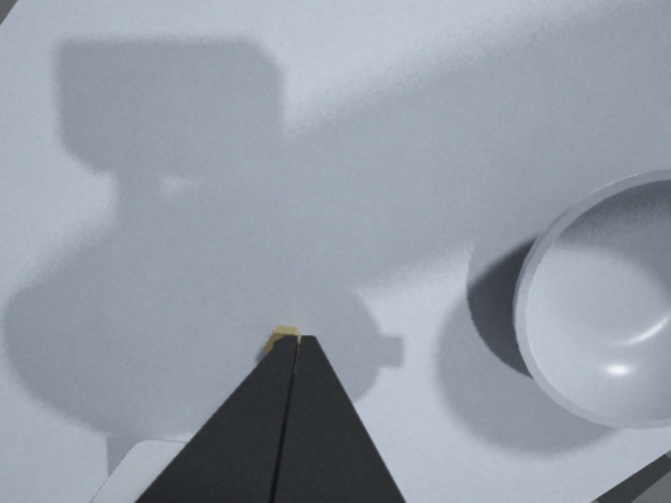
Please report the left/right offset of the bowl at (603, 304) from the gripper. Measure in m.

Right: 0.106 metres.

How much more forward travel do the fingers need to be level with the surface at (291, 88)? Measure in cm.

Approx. 1.5 centimetres.

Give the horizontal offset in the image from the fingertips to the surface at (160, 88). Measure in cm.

Left: 4.6 centimetres.

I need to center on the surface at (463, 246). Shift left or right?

Right.

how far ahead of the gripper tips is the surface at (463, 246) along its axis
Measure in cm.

Approx. 0.7 centimetres.

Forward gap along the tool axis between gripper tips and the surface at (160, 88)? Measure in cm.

Approx. 1.8 centimetres.

